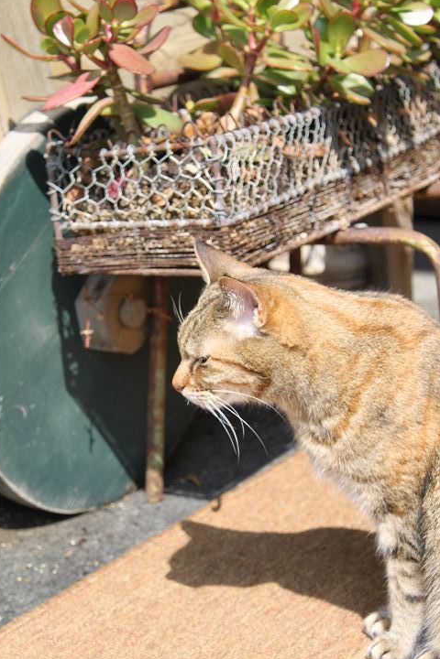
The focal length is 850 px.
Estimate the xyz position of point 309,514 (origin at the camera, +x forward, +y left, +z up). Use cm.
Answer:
(276, -29, -60)

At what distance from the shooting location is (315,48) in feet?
8.04

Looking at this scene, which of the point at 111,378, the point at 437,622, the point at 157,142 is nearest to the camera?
the point at 437,622

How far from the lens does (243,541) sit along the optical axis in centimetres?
263

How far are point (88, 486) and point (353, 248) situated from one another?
66.9 inches

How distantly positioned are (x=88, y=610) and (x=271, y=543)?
0.61m

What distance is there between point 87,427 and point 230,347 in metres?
0.94

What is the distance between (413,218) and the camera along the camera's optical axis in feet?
19.6

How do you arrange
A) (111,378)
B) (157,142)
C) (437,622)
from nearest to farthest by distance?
(437,622) < (157,142) < (111,378)

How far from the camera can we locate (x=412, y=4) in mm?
2489

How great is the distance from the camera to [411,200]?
3802mm

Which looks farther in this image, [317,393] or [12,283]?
[12,283]

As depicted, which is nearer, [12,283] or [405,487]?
[405,487]

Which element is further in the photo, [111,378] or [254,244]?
[111,378]

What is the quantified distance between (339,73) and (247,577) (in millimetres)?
1496

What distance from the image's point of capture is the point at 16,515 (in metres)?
2.92

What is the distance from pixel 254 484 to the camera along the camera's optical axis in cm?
297

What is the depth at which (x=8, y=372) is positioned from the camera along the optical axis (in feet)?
8.24

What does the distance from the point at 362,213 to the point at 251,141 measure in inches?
22.2

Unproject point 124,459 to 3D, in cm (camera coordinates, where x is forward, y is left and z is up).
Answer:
(295, 33, -45)

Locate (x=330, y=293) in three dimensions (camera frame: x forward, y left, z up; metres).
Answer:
(2.09, -0.27, 0.09)

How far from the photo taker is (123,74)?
2.81m

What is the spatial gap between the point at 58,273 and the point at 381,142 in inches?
43.9
